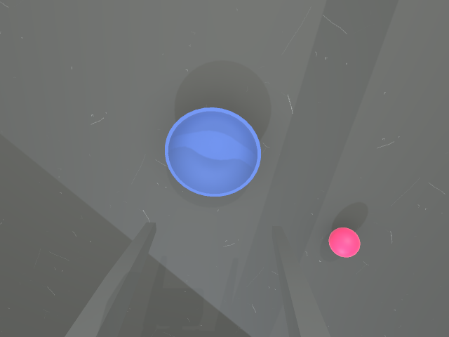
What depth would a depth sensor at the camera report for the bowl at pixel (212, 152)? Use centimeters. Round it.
26 centimeters.

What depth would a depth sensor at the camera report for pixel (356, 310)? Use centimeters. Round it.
35 centimeters.

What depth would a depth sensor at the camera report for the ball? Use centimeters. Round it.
27 centimeters.

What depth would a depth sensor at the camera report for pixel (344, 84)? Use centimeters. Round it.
23 centimeters.

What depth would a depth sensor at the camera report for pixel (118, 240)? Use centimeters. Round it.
32 centimeters.

